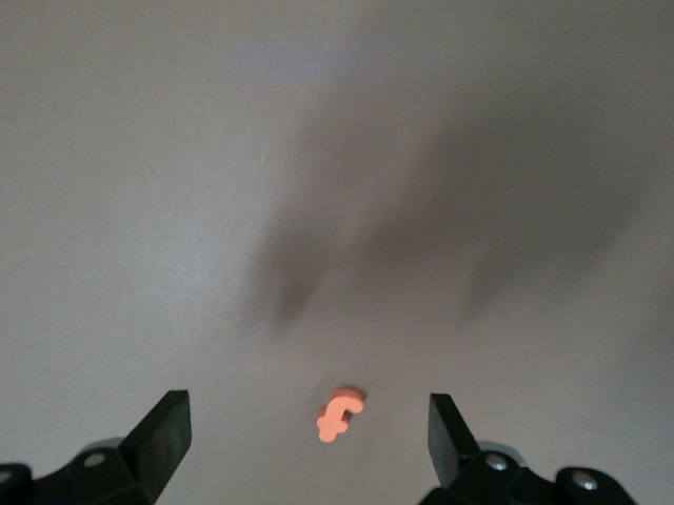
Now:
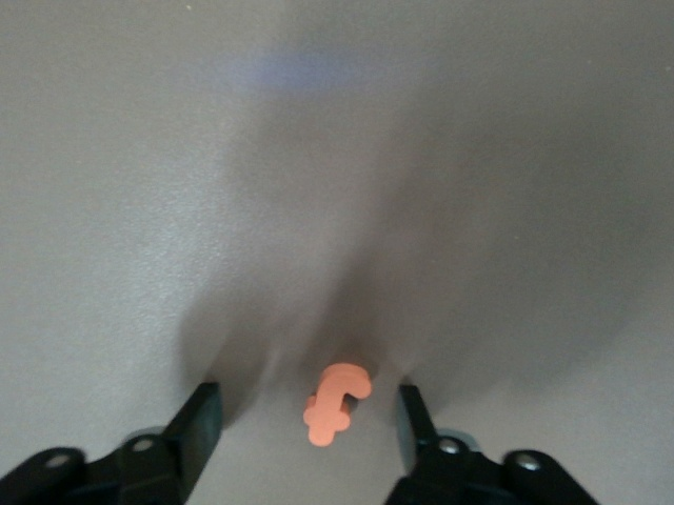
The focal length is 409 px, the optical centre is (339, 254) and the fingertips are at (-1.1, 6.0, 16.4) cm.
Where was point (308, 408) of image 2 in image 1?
[318, 417]
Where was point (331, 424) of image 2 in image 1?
[333, 429]
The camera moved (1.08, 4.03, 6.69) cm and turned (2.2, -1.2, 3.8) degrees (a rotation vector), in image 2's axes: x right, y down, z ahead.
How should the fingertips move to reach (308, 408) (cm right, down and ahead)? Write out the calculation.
Same point in image 1: (318, 417)
Lens distortion: small
With the camera's turn undone = (318, 417) rotated by (-2.2, 1.2, -3.8) degrees = (338, 436)
Parallax in x = 338 - 308 = 30 px
Pixels from centre = 338 - 339 = -1 px
Depth = (focal length × move right - pixels from centre × move ahead) / parallax = (409 × 1.08 - (-1) × 6.69) / 30 = (441.72 - (-6.69)) / 30 = 448.41 / 30 = 14.9 cm
Right of the camera = (x - centre x) × depth / focal length = (308 - 339) × 14.9 / 409 = -1.1 cm
Down from the camera = (y - centre y) × depth / focal length = (408 - 254) × 14.9 / 409 = 5.6 cm
From the fingertips = (right, down, depth) - fingertips = (-1.1, 5.6, 14.9) - (-1.1, 6.0, 16.4) = (0.0, -0.4, -1.5) cm
Between the fingers? yes
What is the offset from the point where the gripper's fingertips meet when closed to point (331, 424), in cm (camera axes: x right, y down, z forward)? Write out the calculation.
Same point in image 1: (333, 429)
Lens distortion: small
With the camera's turn undone = (333, 429) rotated by (-2.2, 1.2, -3.8) degrees = (354, 448)
Parallax in y = 448 - 424 = 24 px
Pixels from centre = 448 - 254 = 194 px
Depth = (focal length × move down - pixels from centre × move ahead) / parallax = (409 × 4.03 - 194 × 6.69) / 24 = (1648.27 - 1297.86) / 24 = 350.41 / 24 = 14.6 cm
Right of the camera = (x - centre x) × depth / focal length = (331 - 339) × 14.6 / 409 = -0.3 cm
Down from the camera = (y - centre y) × depth / focal length = (424 - 254) × 14.6 / 409 = 6.1 cm
From the fingertips = (right, down, depth) - fingertips = (-0.3, 6.1, 14.6) - (-1.1, 6.0, 16.4) = (0.8, 0.1, -1.8) cm
Between the fingers? yes
